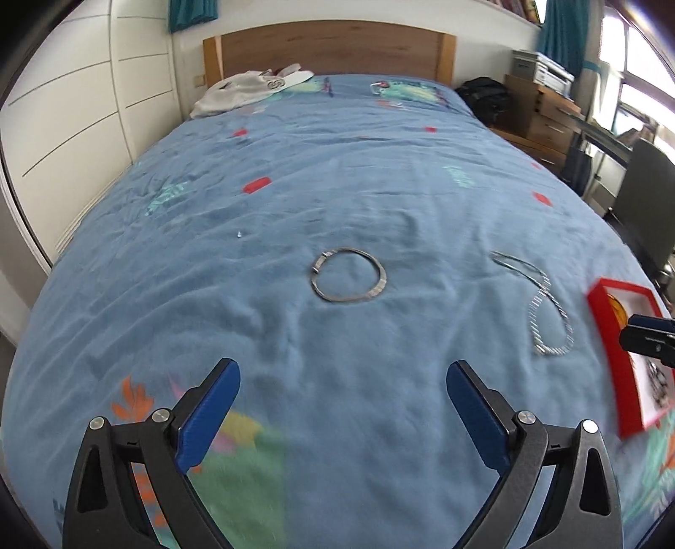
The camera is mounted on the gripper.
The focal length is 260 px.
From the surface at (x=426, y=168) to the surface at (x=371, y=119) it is 37.0 cm.
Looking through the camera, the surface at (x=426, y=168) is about 41.2 cm away.
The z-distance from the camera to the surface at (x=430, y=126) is 65.0 cm.
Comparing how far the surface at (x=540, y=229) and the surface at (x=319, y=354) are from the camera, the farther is the surface at (x=540, y=229).
